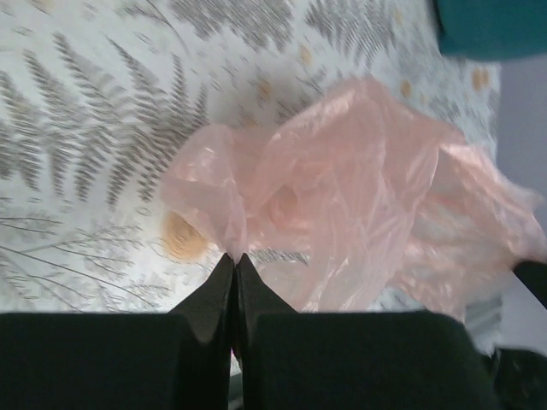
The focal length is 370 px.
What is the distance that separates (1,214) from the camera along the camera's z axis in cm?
17.4

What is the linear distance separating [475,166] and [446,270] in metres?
0.083

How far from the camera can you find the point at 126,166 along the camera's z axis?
22.0cm

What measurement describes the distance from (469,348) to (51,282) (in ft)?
0.699

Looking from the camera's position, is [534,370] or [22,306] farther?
[534,370]

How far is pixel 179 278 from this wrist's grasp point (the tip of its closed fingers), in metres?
0.117

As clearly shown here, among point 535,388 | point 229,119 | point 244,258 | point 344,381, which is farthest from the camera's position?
point 535,388

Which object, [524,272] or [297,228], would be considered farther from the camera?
[524,272]

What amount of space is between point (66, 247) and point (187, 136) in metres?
0.105

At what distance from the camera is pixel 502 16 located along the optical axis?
44.2cm

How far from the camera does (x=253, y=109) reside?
11.41 inches

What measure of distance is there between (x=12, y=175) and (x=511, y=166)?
800 millimetres

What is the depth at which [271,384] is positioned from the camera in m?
0.033

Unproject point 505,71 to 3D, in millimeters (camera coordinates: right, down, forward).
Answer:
(424, -246, 710)

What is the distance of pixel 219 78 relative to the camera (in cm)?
26.6

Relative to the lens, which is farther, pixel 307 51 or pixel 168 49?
pixel 307 51

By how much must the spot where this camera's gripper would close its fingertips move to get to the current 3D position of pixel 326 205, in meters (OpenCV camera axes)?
(0.047, -0.020, 0.080)

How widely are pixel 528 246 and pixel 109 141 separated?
0.313 m

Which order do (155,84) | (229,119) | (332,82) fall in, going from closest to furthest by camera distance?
(155,84)
(229,119)
(332,82)

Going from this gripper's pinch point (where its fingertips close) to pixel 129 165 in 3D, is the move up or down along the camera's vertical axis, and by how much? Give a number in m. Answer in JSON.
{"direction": "up", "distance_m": 0.045}

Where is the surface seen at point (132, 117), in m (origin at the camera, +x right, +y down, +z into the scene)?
(-0.088, -0.054, 0.221)

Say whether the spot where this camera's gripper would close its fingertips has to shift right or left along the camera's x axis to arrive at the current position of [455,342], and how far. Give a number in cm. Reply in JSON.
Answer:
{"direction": "right", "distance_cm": 3.2}

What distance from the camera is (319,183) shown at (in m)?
0.230

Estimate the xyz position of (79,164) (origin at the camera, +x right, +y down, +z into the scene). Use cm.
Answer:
(-11.1, -2.3, 20.1)

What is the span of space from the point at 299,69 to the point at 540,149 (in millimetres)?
587

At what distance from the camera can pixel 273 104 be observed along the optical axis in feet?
1.002

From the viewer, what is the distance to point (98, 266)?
0.210m
